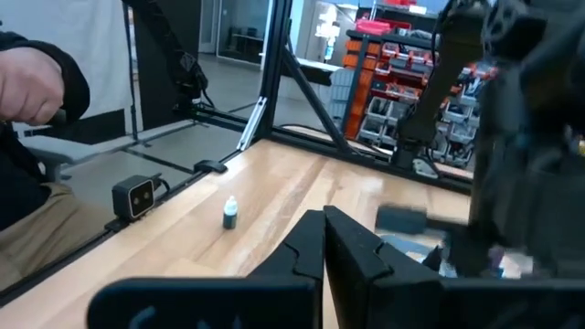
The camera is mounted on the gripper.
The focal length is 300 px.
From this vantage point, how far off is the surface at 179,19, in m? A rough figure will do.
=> It's roughly 2.6 m from the lens.
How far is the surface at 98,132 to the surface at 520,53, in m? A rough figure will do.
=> My estimate is 2.6 m.
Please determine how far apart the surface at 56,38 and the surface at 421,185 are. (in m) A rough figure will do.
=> 2.2 m
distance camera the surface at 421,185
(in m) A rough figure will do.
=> It's roughly 0.7 m from the lens.
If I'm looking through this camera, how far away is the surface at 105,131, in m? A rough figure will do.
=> The camera is 2.3 m from the surface at 105,131.
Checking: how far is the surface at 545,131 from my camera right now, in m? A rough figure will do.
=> Maybe 0.2 m.
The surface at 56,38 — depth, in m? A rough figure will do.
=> Roughly 1.7 m.
